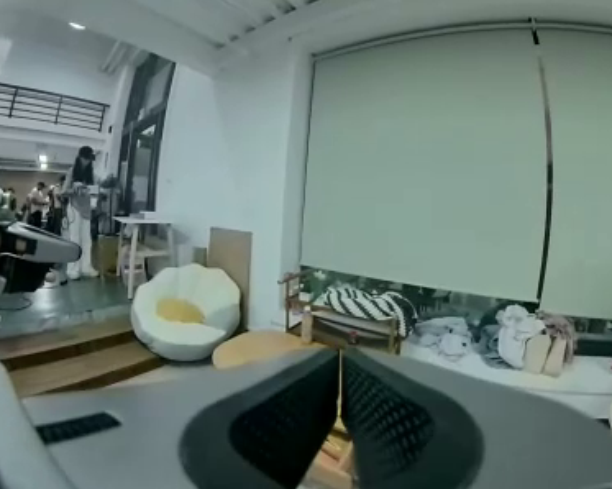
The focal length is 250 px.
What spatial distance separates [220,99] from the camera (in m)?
2.403

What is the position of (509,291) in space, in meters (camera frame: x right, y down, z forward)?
(1.205, 0.301, 1.193)

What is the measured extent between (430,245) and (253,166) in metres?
1.568

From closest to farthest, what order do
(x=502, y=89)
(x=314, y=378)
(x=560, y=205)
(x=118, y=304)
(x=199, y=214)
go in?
(x=314, y=378)
(x=560, y=205)
(x=502, y=89)
(x=118, y=304)
(x=199, y=214)

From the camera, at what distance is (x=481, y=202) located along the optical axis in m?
1.259

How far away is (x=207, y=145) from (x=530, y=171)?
9.448 ft

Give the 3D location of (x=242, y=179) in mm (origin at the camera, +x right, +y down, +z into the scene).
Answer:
(-586, -579, 2211)

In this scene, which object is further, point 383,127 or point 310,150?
point 310,150

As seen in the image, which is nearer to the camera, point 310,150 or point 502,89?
point 502,89

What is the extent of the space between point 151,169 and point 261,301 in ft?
12.041

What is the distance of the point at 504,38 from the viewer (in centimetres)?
100.9

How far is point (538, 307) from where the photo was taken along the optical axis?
1.087 m

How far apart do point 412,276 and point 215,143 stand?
7.448 feet

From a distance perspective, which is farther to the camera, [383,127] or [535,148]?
[383,127]

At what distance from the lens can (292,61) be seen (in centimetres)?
179.9

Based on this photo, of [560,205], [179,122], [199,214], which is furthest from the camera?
[179,122]

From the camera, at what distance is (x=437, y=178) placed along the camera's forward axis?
1.407 metres

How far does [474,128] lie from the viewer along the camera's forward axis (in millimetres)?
1231

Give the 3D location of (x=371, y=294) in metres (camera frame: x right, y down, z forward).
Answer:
(0.396, 0.311, 1.478)

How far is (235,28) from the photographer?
1950 millimetres

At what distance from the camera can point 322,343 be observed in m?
1.413

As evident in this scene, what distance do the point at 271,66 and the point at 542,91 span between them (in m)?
2.121

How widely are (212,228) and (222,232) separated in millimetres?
172
